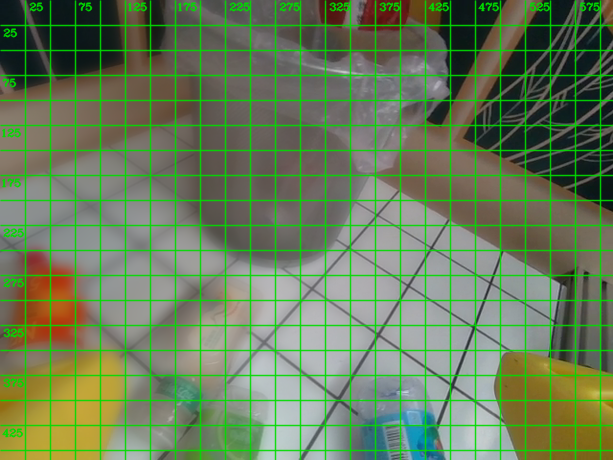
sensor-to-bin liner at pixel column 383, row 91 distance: 30 cm
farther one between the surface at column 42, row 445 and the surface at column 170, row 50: The surface at column 170, row 50
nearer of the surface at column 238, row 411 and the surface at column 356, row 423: The surface at column 238, row 411
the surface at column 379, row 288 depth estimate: 51 cm
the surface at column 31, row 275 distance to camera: 35 cm
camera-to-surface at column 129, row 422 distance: 34 cm
